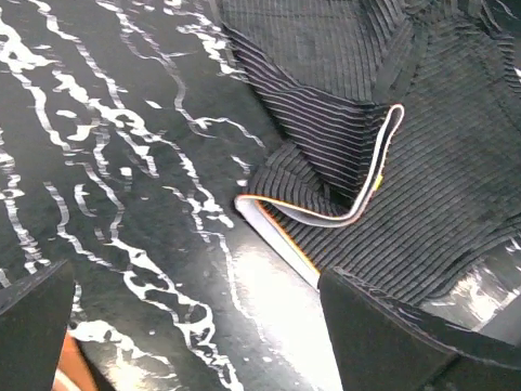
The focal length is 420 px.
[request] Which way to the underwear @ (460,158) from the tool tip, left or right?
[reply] Right
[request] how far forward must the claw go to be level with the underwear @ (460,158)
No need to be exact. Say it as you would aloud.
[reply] Eighteen centimetres
